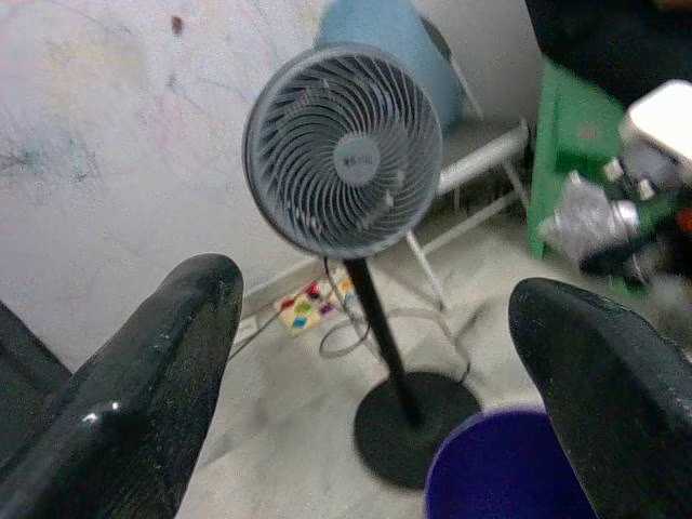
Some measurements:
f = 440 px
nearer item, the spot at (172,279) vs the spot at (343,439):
The spot at (172,279)
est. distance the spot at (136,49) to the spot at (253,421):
0.936 metres
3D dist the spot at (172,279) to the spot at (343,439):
0.964 metres
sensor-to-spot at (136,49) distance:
1.032 metres
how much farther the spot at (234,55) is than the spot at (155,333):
1.057 metres
